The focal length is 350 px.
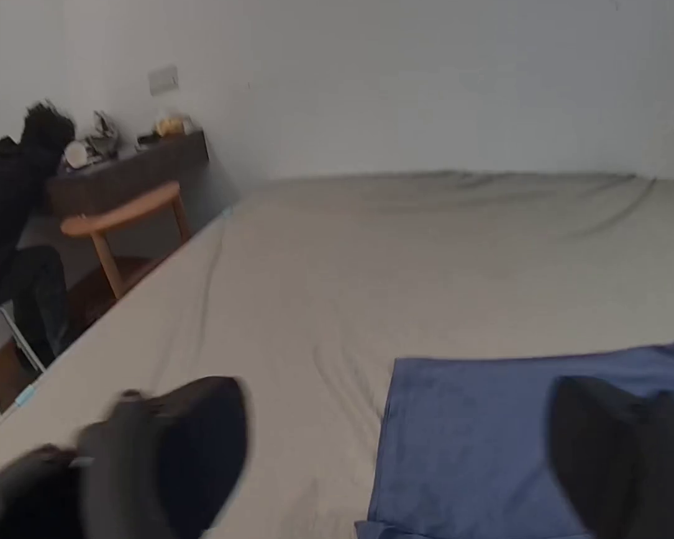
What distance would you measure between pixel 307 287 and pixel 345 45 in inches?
34.62

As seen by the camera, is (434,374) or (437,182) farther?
(437,182)

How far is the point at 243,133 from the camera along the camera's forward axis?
4.379ft

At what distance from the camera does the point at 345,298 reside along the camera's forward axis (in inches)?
25.63

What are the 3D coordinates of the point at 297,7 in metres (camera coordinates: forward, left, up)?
(1.015, 0.177, 0.912)

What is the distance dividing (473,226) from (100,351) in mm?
874

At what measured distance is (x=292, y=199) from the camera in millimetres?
1154

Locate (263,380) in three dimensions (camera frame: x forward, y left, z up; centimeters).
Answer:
(50.8, 11.1, -16.4)

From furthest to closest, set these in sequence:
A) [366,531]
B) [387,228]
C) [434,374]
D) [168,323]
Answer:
[387,228]
[168,323]
[434,374]
[366,531]

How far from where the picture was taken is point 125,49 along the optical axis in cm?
125.7

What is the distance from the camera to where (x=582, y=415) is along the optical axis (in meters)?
0.074

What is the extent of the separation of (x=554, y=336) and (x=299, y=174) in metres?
1.130

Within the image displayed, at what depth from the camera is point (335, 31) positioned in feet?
3.396

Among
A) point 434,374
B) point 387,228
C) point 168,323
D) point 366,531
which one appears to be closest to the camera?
point 366,531

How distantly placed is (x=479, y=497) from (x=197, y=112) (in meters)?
1.554

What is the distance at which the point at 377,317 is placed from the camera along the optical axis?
0.595 m

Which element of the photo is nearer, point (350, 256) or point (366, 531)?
point (366, 531)

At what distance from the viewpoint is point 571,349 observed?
43.6 cm

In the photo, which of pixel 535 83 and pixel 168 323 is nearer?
pixel 168 323

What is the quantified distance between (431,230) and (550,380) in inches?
19.72

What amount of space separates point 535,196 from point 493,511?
0.899 m

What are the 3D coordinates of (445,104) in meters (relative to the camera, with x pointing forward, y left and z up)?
(1.073, -0.360, 0.565)

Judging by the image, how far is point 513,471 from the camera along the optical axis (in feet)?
1.044
